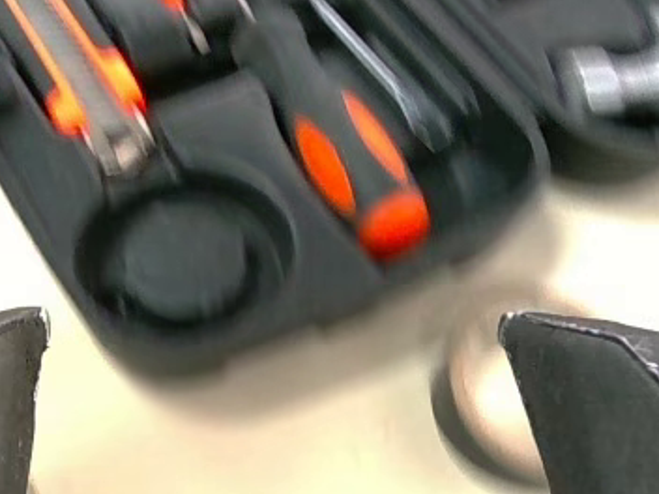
For this image, determine the depth of the surface at [109, 304]. -> 187 mm.
how far apart the surface at [55, 483] and the surface at [474, 257] -> 122 mm.
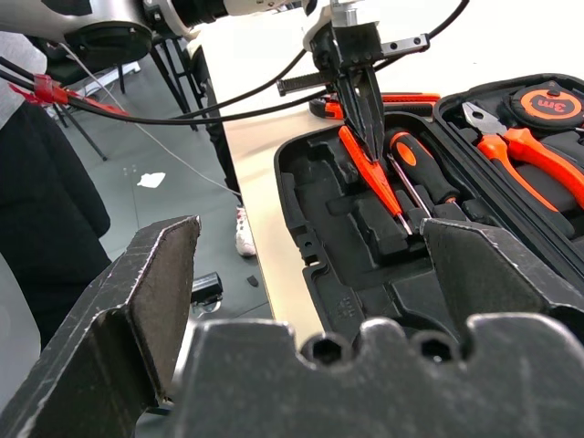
For this image, determine the depth of the surface at [317, 183]. -> 313 mm.
how far apart the surface at [306, 319] and the surface at [547, 332] -> 192 mm.
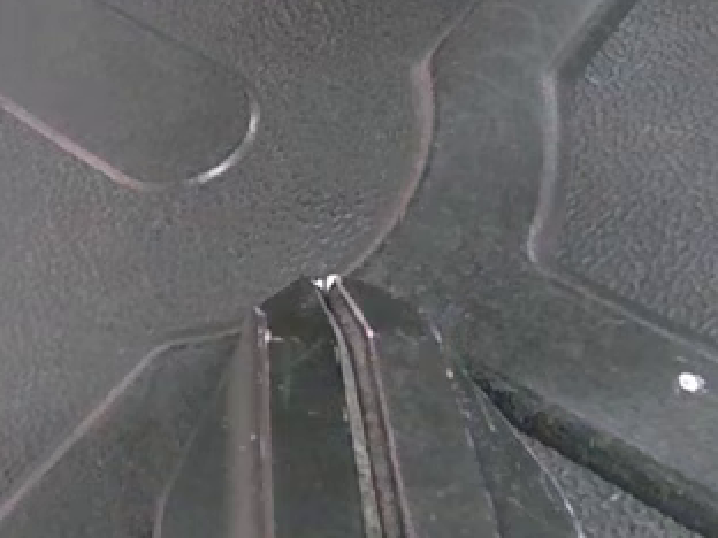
For this image, determine the depth of the surface at [521, 346]. -> 112 mm.
how far apart the surface at [153, 95] and the surface at [624, 300] -> 77 mm.
